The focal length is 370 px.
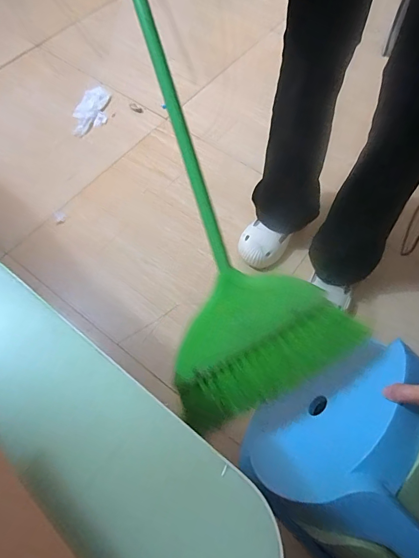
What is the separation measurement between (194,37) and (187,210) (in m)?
1.497

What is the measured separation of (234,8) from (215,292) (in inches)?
80.96

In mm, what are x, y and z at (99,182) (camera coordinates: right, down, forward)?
(-311, -278, 1065)

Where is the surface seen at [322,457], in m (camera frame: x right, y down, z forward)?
(0.138, 0.217, 0.463)

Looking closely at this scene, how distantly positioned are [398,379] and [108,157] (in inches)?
38.04

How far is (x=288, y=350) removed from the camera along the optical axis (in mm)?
469

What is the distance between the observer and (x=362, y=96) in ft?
2.667

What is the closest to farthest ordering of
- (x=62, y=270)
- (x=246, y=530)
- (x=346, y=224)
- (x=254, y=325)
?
1. (x=246, y=530)
2. (x=254, y=325)
3. (x=346, y=224)
4. (x=62, y=270)

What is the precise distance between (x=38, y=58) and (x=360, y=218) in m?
1.397

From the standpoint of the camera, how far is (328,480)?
43.3 cm

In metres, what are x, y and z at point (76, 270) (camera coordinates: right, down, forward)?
(-0.327, -0.024, 0.941)

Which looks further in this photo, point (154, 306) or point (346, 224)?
point (154, 306)

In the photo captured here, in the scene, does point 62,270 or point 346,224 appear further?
point 62,270

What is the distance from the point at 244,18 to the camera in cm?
190.6

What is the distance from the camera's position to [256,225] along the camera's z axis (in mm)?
909

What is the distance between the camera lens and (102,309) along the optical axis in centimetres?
89.3

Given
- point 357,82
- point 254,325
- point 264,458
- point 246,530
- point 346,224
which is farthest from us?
point 357,82

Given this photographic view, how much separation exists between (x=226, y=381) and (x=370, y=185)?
0.410 metres

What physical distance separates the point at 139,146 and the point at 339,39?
70.2cm

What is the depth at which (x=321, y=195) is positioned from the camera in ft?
2.894

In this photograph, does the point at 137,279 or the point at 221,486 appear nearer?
the point at 221,486

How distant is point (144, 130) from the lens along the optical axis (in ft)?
3.705

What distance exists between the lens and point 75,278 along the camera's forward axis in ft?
3.057
